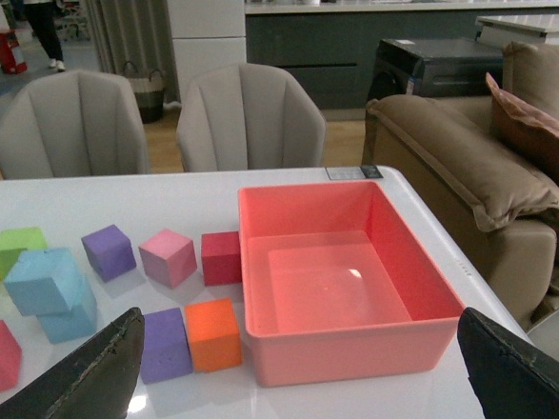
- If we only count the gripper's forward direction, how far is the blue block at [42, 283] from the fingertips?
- around 0.271 m
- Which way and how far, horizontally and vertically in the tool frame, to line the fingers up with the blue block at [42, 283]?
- left by 0.272 m, then down by 0.199 m
